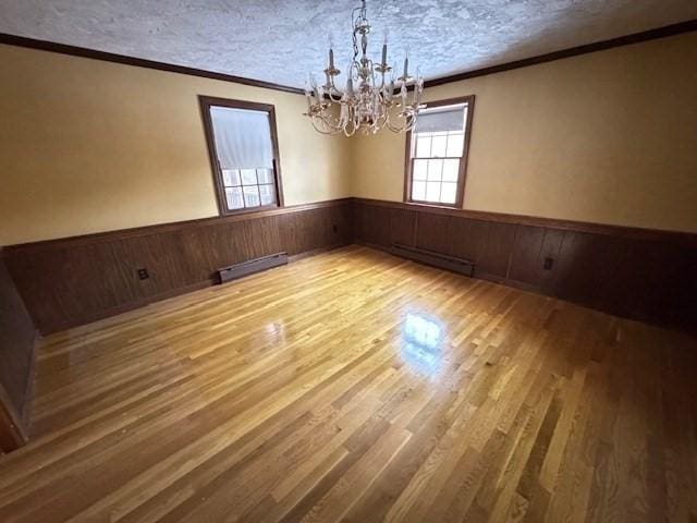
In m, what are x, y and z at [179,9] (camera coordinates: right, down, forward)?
(-1.10, -1.63, 1.83)

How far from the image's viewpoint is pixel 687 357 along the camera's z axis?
2.15m

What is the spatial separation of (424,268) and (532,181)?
161 cm

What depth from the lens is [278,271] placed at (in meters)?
3.99

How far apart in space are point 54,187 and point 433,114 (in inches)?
161

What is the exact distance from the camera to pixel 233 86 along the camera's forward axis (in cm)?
331

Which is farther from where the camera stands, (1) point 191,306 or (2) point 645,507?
(1) point 191,306

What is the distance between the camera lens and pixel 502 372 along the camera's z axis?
203cm

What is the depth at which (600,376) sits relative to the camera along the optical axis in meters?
1.98

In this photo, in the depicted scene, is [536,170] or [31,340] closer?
[31,340]

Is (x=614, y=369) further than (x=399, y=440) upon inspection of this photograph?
Yes

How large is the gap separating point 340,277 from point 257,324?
134 cm

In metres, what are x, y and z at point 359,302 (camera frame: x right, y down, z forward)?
(0.12, 0.44, 3.05)

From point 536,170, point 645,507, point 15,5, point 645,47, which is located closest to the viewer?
point 645,507

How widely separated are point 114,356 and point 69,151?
1844 millimetres

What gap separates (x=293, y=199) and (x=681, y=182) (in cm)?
404

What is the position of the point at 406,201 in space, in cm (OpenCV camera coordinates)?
(87, -90, 423)

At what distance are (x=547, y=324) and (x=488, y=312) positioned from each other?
494 millimetres

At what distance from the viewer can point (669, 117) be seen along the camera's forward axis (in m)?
2.27

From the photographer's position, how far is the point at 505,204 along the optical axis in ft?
10.8

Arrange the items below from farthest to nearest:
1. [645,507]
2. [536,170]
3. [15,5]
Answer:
[536,170] > [15,5] > [645,507]

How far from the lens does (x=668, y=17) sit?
6.59 ft

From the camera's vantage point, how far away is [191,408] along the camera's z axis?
1.80 meters
